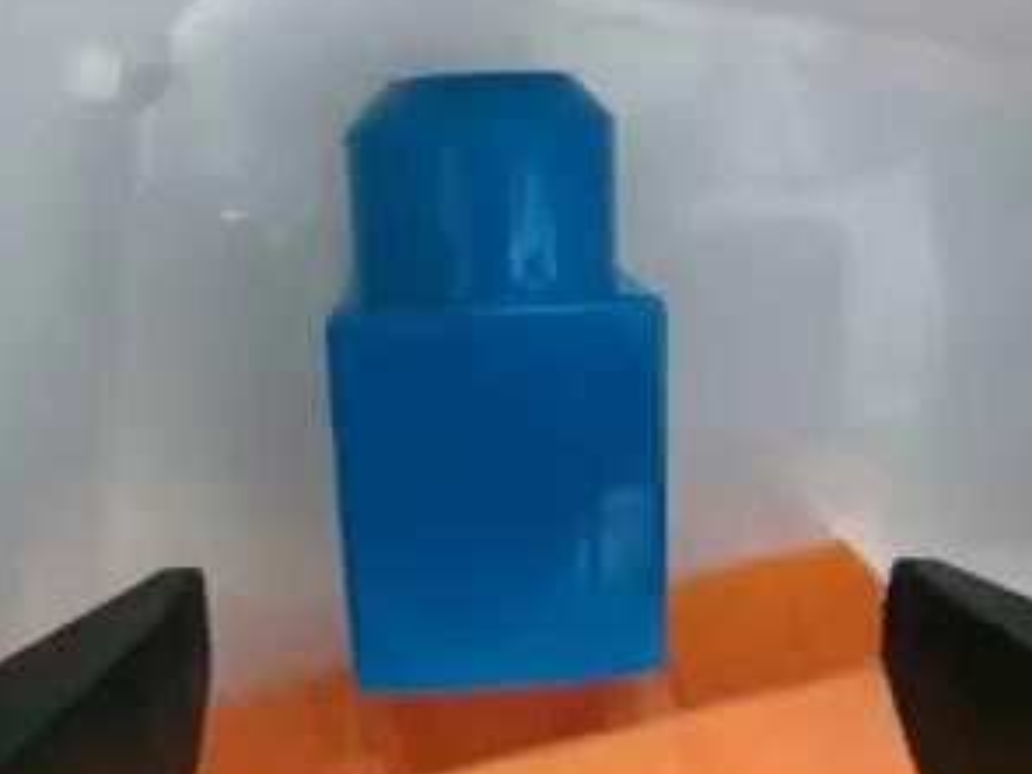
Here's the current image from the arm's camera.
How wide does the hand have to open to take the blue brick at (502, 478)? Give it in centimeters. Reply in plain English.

The true width of the blue brick at (502, 478) is 3.1cm.

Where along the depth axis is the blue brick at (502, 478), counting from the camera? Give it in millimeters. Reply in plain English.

Relative to the camera, the blue brick at (502, 478) sits at a depth of 107mm.

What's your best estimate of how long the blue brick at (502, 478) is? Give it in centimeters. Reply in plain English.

Taking its longest dimension, the blue brick at (502, 478) measures about 5.9cm.

